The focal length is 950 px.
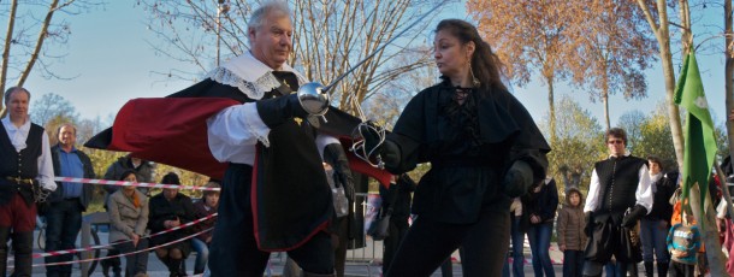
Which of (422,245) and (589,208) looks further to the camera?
(589,208)

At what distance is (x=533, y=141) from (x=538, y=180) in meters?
0.19

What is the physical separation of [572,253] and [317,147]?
7.57 metres

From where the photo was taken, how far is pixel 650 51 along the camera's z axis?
99.5ft

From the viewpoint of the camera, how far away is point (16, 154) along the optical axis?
8172 millimetres

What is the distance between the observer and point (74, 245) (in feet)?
32.3

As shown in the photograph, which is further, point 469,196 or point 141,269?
point 141,269

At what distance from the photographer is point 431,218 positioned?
462 centimetres

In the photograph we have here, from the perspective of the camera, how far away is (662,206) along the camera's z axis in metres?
11.4

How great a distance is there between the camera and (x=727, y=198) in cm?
848

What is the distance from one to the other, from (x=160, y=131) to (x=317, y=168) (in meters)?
0.81

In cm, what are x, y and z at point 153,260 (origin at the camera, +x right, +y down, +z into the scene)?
(-370, 212, 1650)

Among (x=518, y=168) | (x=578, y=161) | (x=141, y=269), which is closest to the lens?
(x=518, y=168)

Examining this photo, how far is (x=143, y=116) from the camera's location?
4.70 metres

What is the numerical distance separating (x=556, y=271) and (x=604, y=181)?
7208 mm

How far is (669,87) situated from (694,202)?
1.10 metres

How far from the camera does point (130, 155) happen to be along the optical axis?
5.12 meters

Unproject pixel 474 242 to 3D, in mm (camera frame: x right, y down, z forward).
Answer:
(504, 487, 4457)

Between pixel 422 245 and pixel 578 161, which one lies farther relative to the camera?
pixel 578 161

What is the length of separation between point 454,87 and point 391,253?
5.41 meters

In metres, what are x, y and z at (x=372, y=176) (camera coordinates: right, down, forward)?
(0.03, 0.24, 6.12)

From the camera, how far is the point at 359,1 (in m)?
14.8

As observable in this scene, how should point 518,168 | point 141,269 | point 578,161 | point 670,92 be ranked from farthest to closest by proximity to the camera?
point 578,161, point 141,269, point 670,92, point 518,168
